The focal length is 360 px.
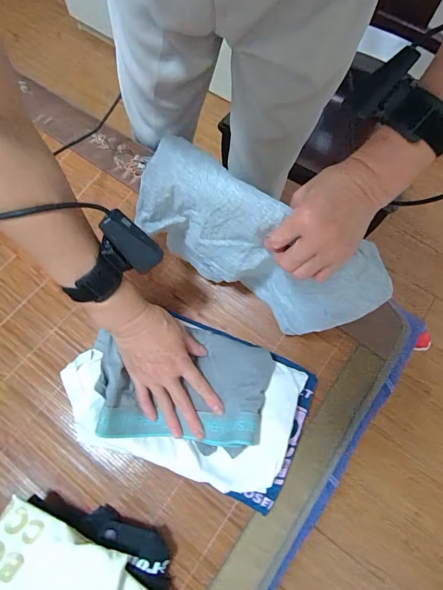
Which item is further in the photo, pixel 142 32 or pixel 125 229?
pixel 142 32

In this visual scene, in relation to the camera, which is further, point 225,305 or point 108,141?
point 108,141

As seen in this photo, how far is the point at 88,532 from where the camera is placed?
0.408 meters

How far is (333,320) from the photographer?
43.4cm

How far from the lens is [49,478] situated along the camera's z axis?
461 mm

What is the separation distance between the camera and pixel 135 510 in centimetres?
44.9

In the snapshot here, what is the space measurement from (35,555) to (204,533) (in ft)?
0.622

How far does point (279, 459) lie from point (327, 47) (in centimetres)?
51.5

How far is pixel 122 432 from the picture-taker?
435 millimetres

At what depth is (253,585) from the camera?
42.9 cm

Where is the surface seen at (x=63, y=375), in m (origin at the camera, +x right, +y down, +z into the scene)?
(-0.219, 0.112, 0.493)

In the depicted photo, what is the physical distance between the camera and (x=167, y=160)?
33.8cm

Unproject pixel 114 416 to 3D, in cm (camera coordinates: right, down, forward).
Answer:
(-12.9, 14.7, 43.0)

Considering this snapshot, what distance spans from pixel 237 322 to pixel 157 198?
24.0 cm

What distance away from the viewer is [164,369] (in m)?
0.428

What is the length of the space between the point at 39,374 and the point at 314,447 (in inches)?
15.67

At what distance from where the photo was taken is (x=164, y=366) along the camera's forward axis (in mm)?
426

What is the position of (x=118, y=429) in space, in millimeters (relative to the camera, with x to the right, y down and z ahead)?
(-125, 164, 434)

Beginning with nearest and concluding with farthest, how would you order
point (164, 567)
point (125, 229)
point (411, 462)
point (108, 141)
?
point (125, 229) < point (164, 567) < point (108, 141) < point (411, 462)

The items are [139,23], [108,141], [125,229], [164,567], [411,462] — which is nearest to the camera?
[125,229]

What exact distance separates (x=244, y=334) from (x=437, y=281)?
91.1 cm

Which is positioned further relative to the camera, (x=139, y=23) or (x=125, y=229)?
(x=139, y=23)
